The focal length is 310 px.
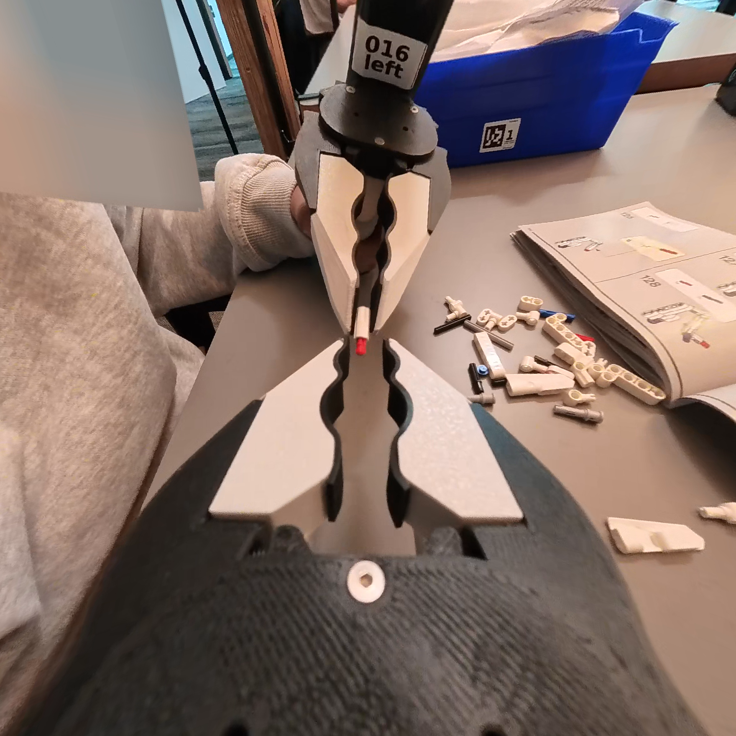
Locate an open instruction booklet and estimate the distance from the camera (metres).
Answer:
(637, 286), 0.213 metres

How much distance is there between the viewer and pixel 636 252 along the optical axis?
0.782 ft

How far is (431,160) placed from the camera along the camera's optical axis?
189 mm

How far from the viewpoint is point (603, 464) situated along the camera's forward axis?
0.17 meters

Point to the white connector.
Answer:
[363, 320]

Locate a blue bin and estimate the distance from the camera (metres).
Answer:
(538, 91), 0.321 metres

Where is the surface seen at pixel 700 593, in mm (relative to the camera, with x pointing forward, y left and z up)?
(134, -145, -98)

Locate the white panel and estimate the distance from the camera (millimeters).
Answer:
(653, 535), 145 millimeters

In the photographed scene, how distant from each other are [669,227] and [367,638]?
36.4cm

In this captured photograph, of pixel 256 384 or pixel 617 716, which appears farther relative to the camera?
pixel 256 384

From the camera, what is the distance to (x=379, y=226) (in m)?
0.23

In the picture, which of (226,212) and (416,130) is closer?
(416,130)

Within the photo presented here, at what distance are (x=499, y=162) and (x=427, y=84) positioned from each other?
131 millimetres

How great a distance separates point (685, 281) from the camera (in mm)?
209

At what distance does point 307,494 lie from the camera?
0.221 feet

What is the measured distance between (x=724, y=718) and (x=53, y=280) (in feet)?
1.19

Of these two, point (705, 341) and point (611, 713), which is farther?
point (705, 341)

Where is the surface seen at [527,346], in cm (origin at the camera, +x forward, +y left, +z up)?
(22.0, -11.4, 1.5)

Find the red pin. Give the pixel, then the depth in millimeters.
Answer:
(360, 345), 151 millimeters

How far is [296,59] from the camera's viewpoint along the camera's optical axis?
158.5 centimetres

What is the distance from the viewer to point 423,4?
0.479 ft

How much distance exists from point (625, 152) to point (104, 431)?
1.870 ft
